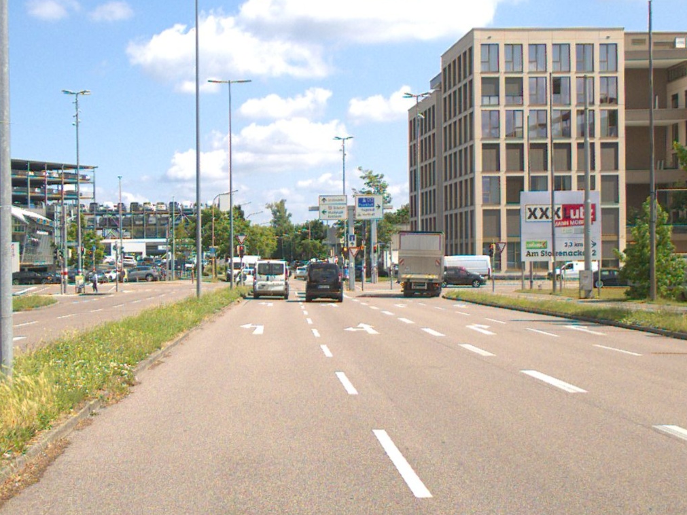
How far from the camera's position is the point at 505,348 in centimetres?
2207

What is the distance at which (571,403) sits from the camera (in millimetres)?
12971

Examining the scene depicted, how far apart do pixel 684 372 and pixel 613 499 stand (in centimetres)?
986

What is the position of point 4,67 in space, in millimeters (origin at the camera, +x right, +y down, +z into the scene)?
(-3617, -1933, 11532)

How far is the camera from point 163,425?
10768 millimetres

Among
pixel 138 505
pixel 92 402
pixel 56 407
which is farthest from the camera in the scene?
pixel 92 402

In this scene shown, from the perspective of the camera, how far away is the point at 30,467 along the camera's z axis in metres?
8.16

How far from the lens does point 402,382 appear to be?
15.4m

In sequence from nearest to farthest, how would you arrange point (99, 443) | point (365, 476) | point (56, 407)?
point (365, 476), point (99, 443), point (56, 407)

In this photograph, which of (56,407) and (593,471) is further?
(56,407)

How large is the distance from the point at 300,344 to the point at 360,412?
428 inches

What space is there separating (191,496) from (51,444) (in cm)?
210

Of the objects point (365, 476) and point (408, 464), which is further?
point (408, 464)

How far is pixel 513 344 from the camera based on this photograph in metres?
23.1

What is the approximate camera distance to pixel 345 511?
699cm

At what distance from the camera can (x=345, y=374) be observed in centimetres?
1620

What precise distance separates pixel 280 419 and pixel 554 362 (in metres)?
8.40

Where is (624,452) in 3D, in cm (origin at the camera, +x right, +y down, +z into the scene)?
(239, 159, 953)

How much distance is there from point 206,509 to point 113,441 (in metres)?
2.91

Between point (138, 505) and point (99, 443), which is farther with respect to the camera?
point (99, 443)

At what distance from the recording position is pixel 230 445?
9.51 meters

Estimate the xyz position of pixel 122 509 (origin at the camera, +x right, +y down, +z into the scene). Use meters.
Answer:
(-1.42, 1.55, 6.97)

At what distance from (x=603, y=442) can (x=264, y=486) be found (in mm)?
3656
